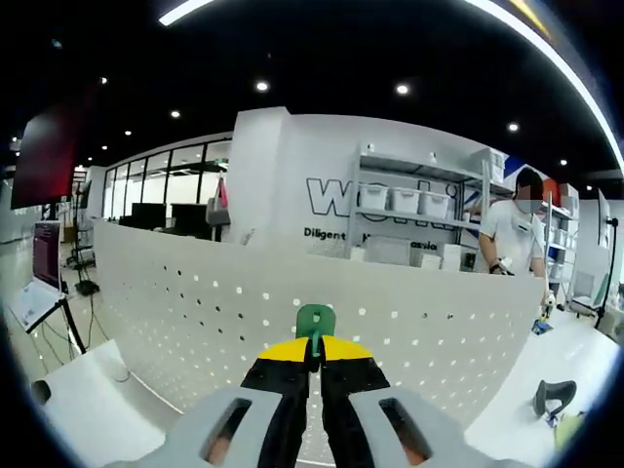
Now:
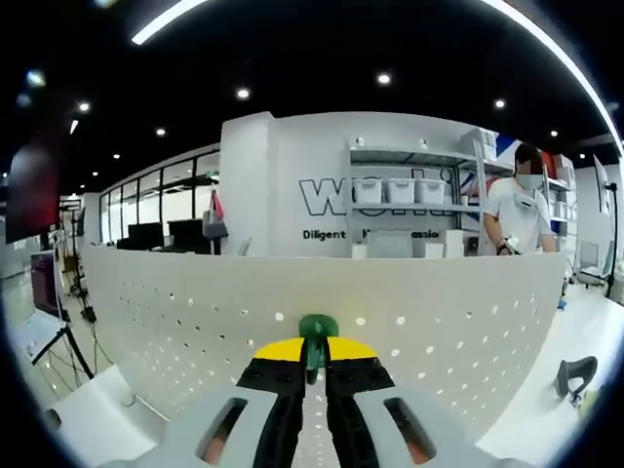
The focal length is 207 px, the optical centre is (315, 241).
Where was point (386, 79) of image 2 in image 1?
[404, 90]
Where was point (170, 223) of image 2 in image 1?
[173, 205]
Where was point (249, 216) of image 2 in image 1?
[253, 208]
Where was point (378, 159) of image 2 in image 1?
[387, 166]
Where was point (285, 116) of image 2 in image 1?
[300, 113]
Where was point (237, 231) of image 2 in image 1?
[240, 221]
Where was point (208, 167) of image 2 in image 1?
[217, 154]
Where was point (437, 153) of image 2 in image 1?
[445, 168]
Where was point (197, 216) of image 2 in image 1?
[201, 202]
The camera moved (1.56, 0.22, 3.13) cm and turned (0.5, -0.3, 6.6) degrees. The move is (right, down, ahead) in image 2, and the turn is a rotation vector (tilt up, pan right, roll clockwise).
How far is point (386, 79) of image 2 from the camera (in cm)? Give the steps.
In image 1: (404, 90)
Lens distortion: too large to triangulate
Estimated depth ~ 159.0 cm
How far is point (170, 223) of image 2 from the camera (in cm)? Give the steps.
In image 1: (173, 205)
Lens distortion: too large to triangulate
Estimated depth ~ 327.3 cm
